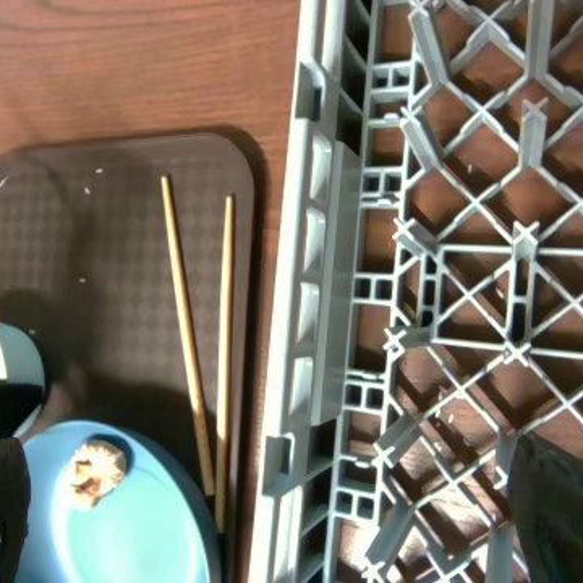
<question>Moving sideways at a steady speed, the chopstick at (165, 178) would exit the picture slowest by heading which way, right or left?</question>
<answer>right</answer>
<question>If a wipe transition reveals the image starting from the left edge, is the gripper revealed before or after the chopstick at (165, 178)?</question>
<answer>after</answer>
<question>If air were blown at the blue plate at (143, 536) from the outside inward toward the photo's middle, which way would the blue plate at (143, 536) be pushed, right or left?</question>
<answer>right</answer>
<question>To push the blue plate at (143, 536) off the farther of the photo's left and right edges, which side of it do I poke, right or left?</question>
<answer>left</answer>
